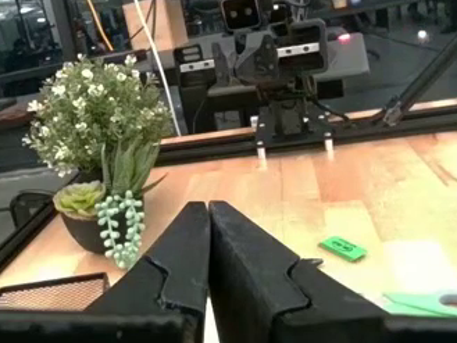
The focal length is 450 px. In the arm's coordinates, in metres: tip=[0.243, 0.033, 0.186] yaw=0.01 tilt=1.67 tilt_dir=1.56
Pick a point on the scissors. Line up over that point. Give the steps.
Scissors: pixel (436, 303)
Spot straight below the gripper: below the picture
Gap right in the picture: about 0.163 m
Gap up in the picture: about 0.196 m
Picture right, in the arm's axes = (cos(yaw), sin(yaw)) = (cos(0.01), sin(0.01)) = (1.000, 0.010)
Picture up, in the arm's axes = (-sin(yaw), cos(yaw)) = (-0.010, 1.000)
Move = gap right * picture right + gap up * picture up = 0.163 * (1.000, 0.010) + 0.196 * (-0.010, 1.000) = (0.161, 0.198) m
New position = tip + move = (0.243, 0.033) + (0.161, 0.198) = (0.404, 0.231) m
Length of the move = sqrt(0.161^2 + 0.198^2) = 0.255 m
Already lined up (within 0.02 m)? 0.255 >= 0.02, so no
